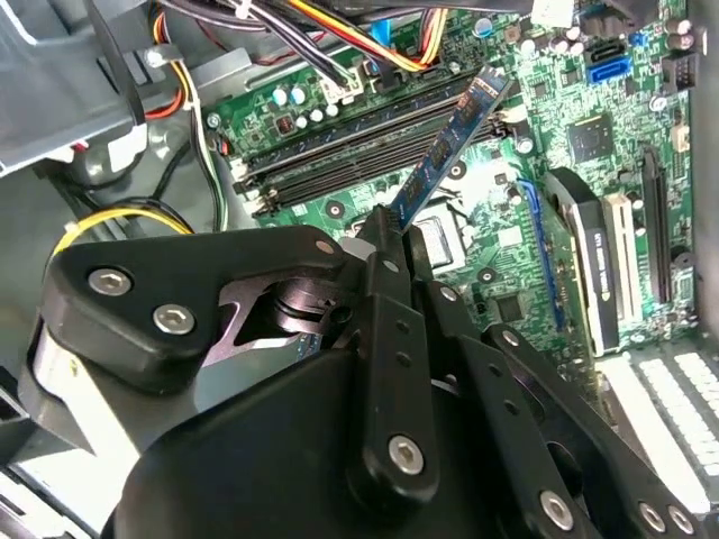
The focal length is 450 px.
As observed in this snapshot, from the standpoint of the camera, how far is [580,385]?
27.8cm

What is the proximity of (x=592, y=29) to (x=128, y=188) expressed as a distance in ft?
0.91

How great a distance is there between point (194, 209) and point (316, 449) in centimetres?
25.6

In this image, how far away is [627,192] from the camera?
0.25 metres

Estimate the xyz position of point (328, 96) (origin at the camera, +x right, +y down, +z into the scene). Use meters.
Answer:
(-0.014, -0.083, 0.216)

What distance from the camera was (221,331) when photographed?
0.10 metres

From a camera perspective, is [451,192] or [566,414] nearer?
[566,414]

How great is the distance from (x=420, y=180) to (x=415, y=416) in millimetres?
106

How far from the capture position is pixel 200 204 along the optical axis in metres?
0.29

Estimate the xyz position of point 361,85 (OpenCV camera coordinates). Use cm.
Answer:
(0.1, -8.6, 21.3)

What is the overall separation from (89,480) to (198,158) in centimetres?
17.2

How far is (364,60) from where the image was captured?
0.716 ft

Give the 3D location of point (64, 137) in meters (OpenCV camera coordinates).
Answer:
(-0.101, -0.044, 0.151)

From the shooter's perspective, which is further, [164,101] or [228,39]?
[228,39]

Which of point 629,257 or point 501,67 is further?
point 629,257

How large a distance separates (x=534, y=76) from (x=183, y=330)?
8.63 inches

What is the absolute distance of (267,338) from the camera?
109 millimetres

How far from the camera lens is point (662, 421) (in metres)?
0.26

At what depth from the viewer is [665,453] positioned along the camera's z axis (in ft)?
0.80

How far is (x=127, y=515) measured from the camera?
5.1cm

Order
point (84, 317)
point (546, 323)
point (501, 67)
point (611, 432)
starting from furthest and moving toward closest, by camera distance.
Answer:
point (546, 323) > point (501, 67) > point (611, 432) > point (84, 317)

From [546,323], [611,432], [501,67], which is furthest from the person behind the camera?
[546,323]

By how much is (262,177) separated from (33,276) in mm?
136
